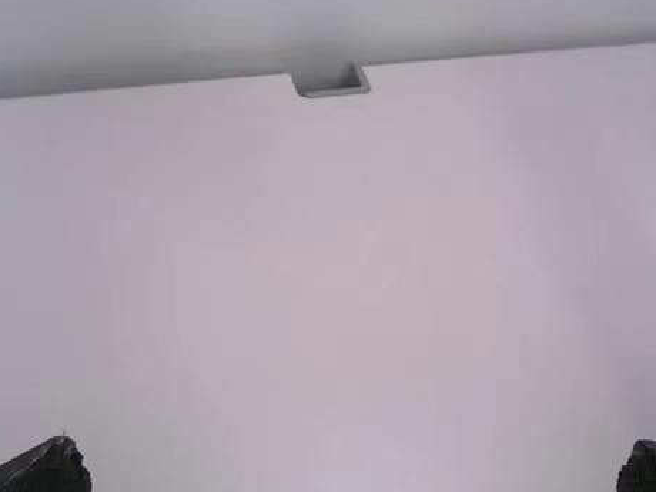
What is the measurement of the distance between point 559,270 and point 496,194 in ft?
0.257

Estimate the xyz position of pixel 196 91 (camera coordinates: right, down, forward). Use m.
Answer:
(-0.104, -0.122, 0.450)

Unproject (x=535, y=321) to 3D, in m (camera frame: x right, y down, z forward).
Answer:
(0.151, 0.055, 0.396)

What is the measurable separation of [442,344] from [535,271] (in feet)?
0.340

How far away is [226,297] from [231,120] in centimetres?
15.2

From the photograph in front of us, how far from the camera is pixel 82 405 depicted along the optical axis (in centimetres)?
31.4

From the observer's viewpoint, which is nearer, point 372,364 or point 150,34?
point 372,364

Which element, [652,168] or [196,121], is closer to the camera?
[196,121]

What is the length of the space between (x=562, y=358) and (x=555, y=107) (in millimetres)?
254

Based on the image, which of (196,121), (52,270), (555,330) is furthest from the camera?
(196,121)

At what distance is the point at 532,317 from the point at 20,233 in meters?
0.352

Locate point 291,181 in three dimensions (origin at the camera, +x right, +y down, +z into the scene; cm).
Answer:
(-2.7, -4.8, 42.1)

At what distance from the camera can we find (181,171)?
40.7cm

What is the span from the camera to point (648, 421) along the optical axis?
0.372m

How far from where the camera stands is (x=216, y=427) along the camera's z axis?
0.321 metres

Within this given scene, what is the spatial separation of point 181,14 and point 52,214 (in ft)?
0.589

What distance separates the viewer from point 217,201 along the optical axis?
1.312 feet

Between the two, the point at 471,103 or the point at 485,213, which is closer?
the point at 485,213

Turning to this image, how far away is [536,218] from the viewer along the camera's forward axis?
446 millimetres

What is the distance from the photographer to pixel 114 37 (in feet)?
1.406

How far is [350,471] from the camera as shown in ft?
1.054

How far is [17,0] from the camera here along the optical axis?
0.384 metres

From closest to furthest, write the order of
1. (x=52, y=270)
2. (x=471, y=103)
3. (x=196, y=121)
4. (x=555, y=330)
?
(x=52, y=270)
(x=555, y=330)
(x=196, y=121)
(x=471, y=103)
